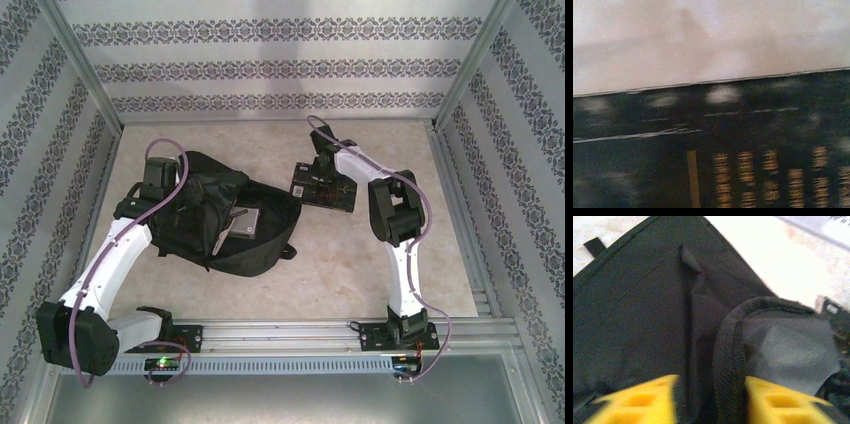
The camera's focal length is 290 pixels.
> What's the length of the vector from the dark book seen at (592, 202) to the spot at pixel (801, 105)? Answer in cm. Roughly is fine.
I'd say 7 centimeters.
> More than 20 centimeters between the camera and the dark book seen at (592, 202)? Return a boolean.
False
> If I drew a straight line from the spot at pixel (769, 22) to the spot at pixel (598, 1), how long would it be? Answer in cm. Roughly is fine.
Around 6 centimeters, point to point.
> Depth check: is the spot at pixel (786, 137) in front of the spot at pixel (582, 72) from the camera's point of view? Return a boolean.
True
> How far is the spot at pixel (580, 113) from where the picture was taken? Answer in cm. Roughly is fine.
Looks like 9 centimeters.
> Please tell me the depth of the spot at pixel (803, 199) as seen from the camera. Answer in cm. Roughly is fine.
Its depth is about 9 centimeters.
